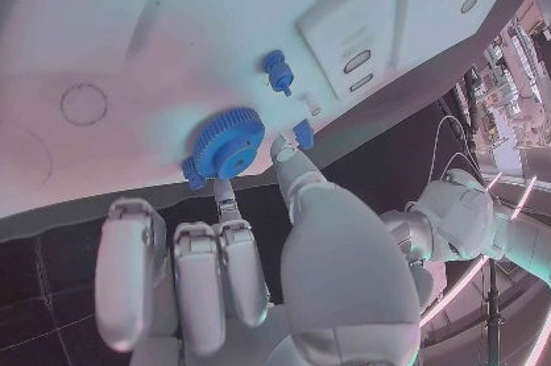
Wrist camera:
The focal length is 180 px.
* **the blue gear at (228, 145)_width:** 6 cm
